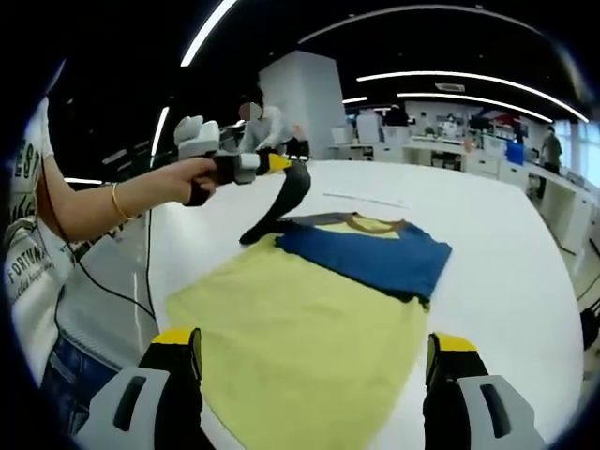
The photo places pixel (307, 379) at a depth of 16 cm.
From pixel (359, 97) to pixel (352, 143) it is 341 cm.
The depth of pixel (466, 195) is 50 cm.
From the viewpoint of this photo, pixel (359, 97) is 441 cm away.
